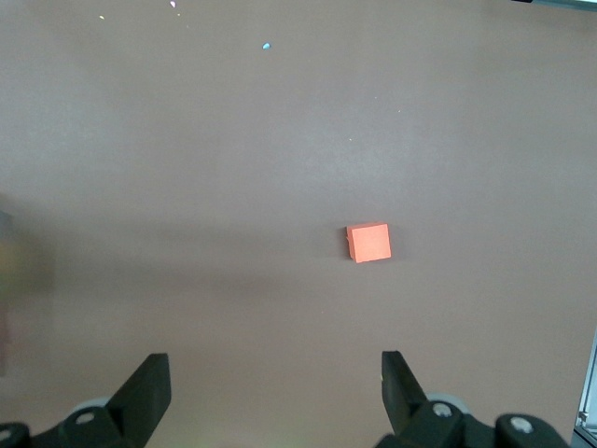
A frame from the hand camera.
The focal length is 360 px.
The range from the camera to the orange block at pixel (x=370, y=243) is 0.620 m.
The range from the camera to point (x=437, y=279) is 0.690 m.
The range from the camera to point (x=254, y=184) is 0.664 m.
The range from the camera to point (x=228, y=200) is 0.666 m.
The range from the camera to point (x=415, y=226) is 0.678 m.
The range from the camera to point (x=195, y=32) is 0.634 m.
